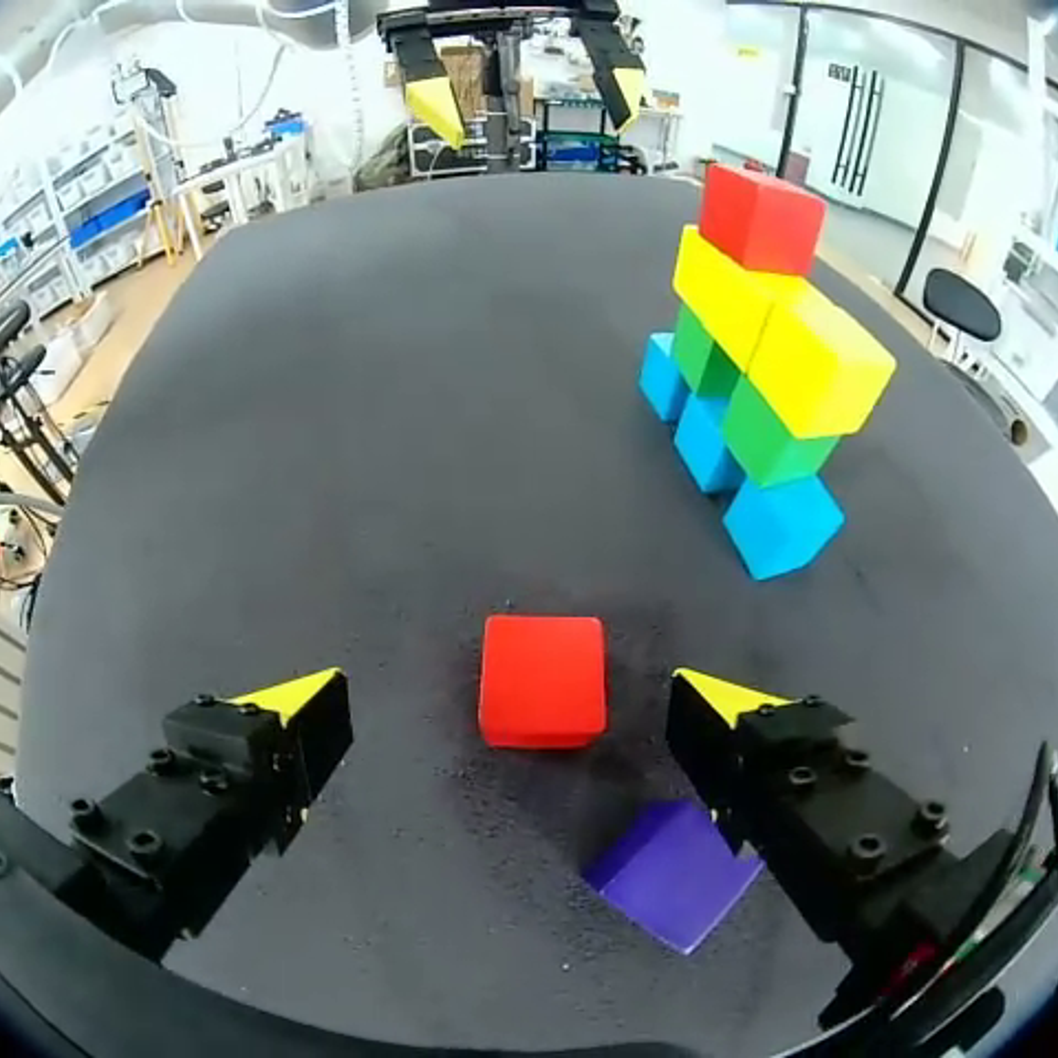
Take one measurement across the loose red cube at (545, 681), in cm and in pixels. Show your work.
Real size ~ 3.0 cm
Edges: (479, 681), (607, 681)
Size in pixels = 607 - 479 = 128 px
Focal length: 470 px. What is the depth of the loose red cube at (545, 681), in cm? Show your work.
Depth = focal length * real size / size in pixels = 470 * 3.0 / 128 = 11.0 cm
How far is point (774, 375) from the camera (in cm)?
11.9
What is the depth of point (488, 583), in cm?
15.4
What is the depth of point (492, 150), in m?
1.88
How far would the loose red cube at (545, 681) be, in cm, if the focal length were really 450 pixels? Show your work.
Depth = focal length * real size / size in pixels = 450 * 3.0 / 128 = 10.5 cm
